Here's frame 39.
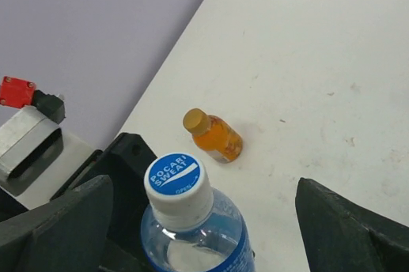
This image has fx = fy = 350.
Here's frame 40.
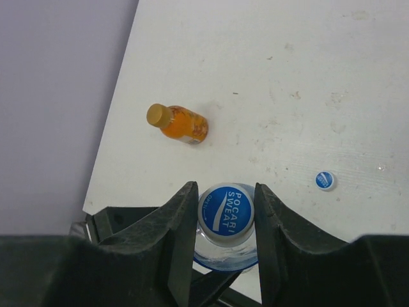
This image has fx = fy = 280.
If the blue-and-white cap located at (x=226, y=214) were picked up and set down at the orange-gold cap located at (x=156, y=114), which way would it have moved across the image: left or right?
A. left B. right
A. left

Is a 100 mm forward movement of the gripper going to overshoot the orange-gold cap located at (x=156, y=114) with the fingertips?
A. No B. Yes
A. No

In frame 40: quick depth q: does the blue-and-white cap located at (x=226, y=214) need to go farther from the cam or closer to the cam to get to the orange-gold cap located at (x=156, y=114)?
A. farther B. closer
A. farther

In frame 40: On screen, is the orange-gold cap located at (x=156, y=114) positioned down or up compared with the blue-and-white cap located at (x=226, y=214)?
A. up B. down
A. up

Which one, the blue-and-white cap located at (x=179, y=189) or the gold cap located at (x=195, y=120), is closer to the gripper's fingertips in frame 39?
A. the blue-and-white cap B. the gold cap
A. the blue-and-white cap

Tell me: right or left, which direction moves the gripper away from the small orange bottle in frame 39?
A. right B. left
B. left

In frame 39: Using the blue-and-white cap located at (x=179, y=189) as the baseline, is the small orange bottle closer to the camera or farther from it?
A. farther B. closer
A. farther

